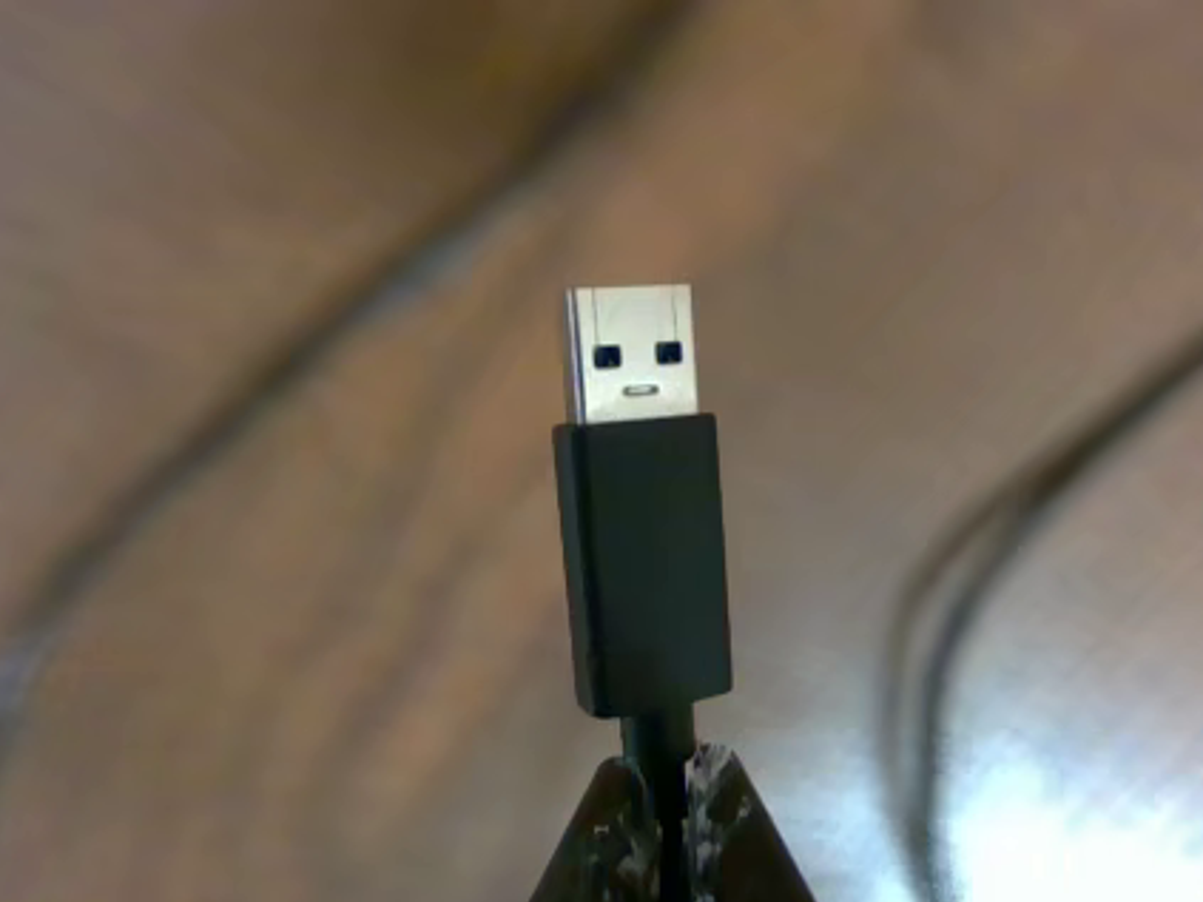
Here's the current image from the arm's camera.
Operator: What is the distance between the camera and the small USB plug at (x=632, y=368), in millimeters? Just the number.
Robot: 90
Operator: Looking at the picture, what's the actual width of the small USB plug at (x=632, y=368), in millimeters? Just the number.
Robot: 13
